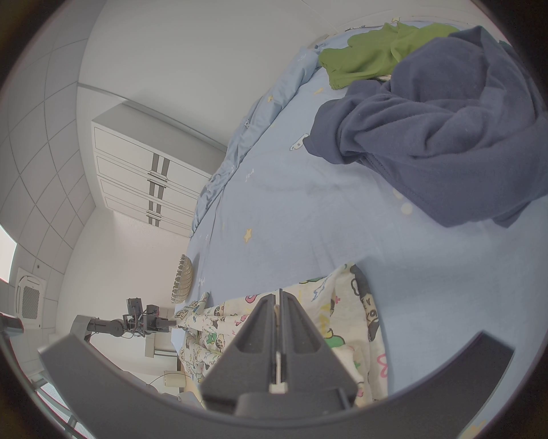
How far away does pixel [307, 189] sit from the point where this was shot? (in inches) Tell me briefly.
Roughly 8.8 in from the viewpoint.
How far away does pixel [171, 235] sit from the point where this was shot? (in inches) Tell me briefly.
Roughly 87.7 in from the viewpoint.
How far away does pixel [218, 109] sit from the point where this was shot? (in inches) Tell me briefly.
Roughly 51.1 in from the viewpoint.
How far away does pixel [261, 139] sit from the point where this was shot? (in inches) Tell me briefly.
Roughly 22.0 in from the viewpoint.
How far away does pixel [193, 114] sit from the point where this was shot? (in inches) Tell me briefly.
Roughly 51.0 in from the viewpoint.
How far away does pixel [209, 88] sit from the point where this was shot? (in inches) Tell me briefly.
Roughly 43.3 in from the viewpoint.
